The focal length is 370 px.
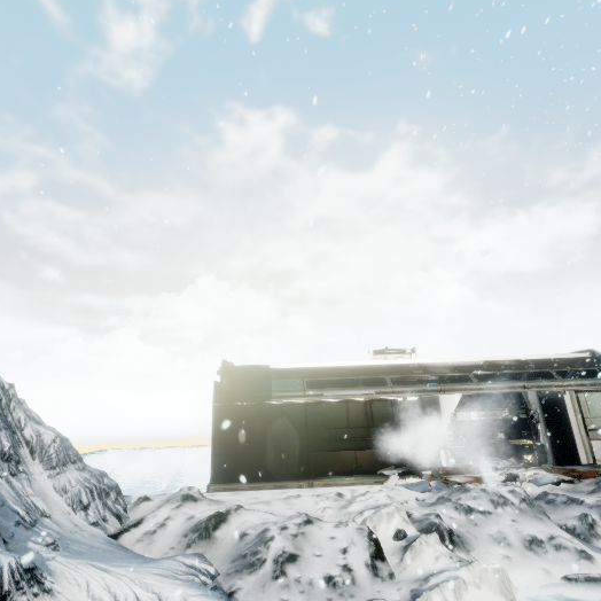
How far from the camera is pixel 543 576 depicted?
784cm

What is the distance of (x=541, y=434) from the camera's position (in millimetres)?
14062

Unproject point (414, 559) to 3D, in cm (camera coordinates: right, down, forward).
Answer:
(234, 538, 780)

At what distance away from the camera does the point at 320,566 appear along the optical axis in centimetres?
748

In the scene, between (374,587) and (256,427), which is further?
(256,427)

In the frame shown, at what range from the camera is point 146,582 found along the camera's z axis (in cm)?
635

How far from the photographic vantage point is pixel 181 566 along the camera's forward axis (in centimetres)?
726

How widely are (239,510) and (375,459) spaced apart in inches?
243

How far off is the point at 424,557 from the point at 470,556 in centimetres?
129

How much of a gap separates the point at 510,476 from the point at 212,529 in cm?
1048

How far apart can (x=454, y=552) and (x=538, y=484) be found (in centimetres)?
575

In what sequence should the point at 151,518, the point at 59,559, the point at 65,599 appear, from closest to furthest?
the point at 65,599, the point at 59,559, the point at 151,518

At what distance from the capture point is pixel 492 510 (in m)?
9.77

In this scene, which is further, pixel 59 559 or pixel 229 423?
pixel 229 423

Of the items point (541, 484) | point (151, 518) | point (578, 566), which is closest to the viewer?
point (578, 566)

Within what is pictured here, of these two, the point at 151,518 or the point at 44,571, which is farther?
the point at 151,518

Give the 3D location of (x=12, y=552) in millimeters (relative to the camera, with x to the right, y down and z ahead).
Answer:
(-4797, 4211, 6068)

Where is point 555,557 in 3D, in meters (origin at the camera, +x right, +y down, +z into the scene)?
(5.53, 5.63, 8.29)

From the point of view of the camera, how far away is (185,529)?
9096 mm

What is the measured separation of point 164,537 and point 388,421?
865cm

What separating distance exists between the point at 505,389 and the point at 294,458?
8980 mm

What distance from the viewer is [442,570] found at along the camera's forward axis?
24.3 ft

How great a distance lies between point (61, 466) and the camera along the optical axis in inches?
358
